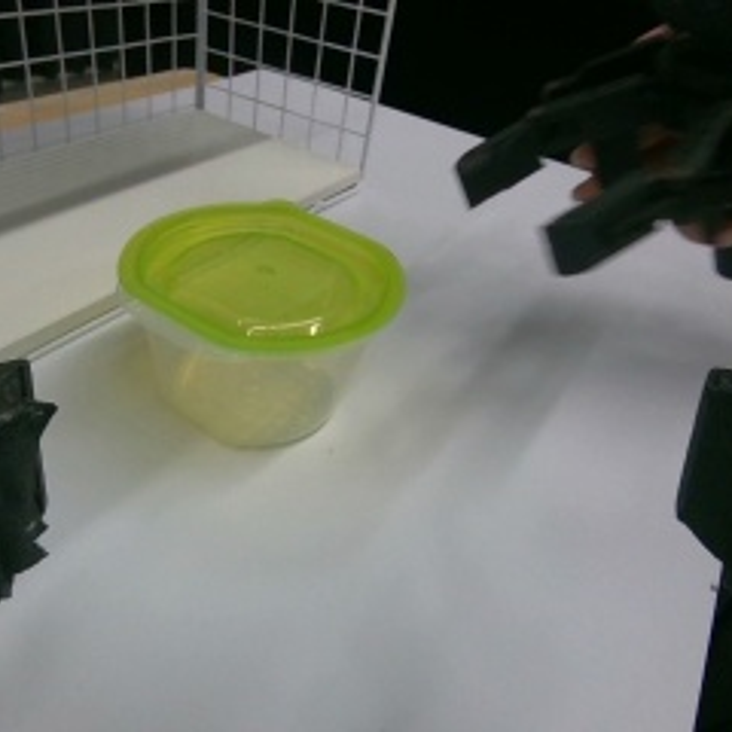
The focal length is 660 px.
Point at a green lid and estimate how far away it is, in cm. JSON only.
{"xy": [257, 272], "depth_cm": 26.9}
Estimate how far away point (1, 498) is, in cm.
7.8
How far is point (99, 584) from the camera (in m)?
0.206
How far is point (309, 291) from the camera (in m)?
0.262
